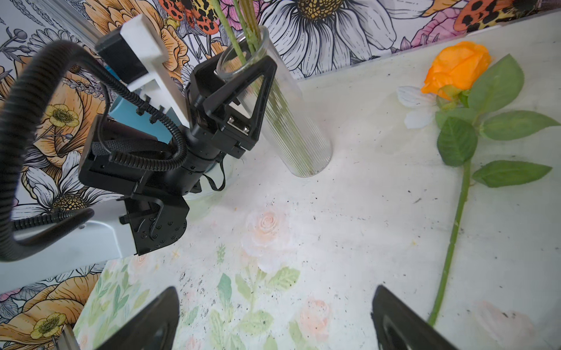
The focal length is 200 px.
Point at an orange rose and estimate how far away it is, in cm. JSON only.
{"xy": [464, 60], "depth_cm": 23.9}
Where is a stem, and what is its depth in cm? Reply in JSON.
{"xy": [462, 199], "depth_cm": 22.2}
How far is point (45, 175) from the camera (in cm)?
51.0
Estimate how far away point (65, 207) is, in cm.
54.1
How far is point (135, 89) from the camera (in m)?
0.194
